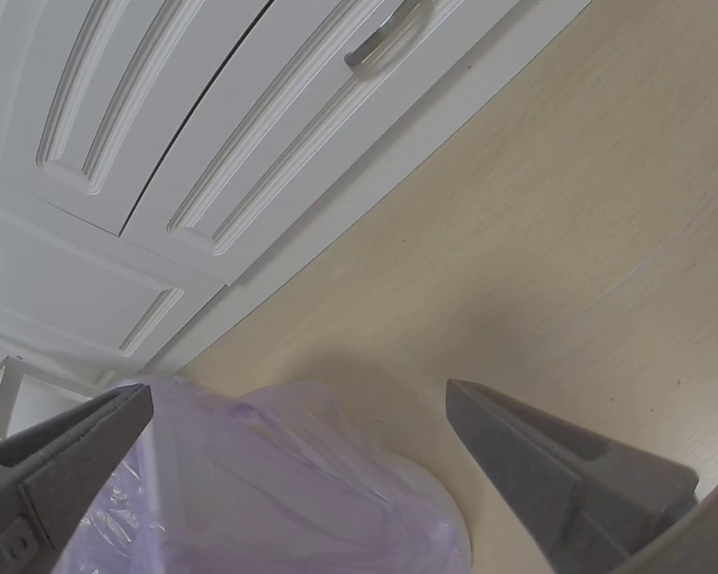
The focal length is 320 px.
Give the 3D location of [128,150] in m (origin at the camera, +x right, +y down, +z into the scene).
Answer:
(-0.243, -0.140, 0.261)

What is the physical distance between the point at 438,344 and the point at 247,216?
266 mm

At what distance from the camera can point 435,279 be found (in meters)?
0.335

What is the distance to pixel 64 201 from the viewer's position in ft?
0.909

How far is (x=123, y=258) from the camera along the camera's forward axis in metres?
0.374

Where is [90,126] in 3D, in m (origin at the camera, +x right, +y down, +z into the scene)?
(-0.271, -0.158, 0.225)

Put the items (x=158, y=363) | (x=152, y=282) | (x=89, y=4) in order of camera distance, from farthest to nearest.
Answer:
(x=158, y=363) > (x=152, y=282) > (x=89, y=4)

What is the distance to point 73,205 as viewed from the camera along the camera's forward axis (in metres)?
0.286

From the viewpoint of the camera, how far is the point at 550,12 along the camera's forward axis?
10.38 inches

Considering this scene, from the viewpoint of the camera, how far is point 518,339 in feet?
0.856

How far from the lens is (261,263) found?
1.497ft

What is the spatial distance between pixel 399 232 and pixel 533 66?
0.263 m

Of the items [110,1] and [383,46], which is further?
[383,46]

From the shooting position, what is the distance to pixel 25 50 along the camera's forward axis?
14.0 centimetres

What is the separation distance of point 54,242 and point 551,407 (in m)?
0.589

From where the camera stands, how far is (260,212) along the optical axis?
0.376 metres

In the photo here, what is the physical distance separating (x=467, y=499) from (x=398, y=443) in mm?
81

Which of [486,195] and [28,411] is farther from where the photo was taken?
[28,411]

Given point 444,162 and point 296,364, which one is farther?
point 296,364

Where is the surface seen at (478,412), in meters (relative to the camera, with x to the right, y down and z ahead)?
(0.033, 0.035, 0.088)

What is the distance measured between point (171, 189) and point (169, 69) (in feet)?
0.463

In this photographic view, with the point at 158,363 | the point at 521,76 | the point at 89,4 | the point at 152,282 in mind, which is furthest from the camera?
the point at 158,363

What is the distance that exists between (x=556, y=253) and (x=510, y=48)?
237 mm
